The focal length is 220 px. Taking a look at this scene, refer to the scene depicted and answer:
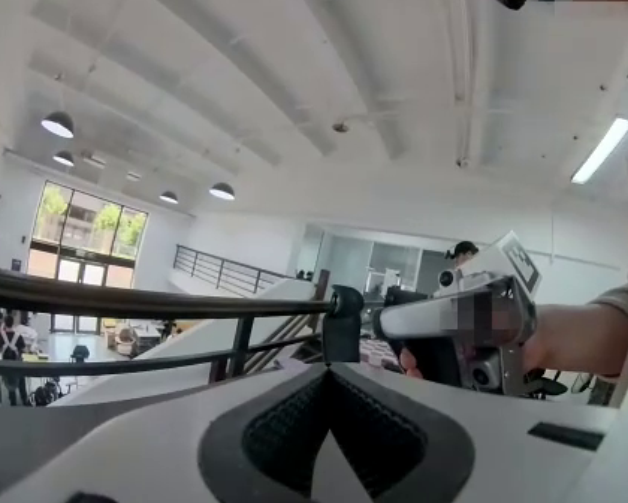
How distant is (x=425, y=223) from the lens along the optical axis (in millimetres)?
3405

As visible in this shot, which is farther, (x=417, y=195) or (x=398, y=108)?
(x=417, y=195)

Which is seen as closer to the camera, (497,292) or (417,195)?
(497,292)

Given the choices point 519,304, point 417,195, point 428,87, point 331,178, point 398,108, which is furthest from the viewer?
point 331,178

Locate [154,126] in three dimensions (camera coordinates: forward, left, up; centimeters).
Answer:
(403.5, 349.4, 270.4)

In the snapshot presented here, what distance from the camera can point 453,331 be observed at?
15.2 centimetres

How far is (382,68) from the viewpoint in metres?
2.217

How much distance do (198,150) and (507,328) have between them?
619.6cm

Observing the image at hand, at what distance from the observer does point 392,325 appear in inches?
6.30

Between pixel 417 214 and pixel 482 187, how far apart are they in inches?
45.29

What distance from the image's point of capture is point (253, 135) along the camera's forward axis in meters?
4.320

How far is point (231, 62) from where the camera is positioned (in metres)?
2.462

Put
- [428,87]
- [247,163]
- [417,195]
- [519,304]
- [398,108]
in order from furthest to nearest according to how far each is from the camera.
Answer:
[247,163] → [417,195] → [398,108] → [428,87] → [519,304]

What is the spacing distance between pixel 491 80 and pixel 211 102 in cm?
435.6

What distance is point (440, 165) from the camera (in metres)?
3.424

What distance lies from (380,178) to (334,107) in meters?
1.523

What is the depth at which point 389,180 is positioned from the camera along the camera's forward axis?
3.881 m

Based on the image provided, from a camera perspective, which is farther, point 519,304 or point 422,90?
point 422,90

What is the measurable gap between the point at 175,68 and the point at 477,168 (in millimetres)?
5192

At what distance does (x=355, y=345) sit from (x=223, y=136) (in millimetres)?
4913

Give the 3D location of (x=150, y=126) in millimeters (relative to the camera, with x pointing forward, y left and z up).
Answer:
(3960, 3555, 2675)

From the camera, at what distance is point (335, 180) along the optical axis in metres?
4.487

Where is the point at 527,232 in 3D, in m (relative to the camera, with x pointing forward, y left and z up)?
(2.519, -3.114, 0.283)
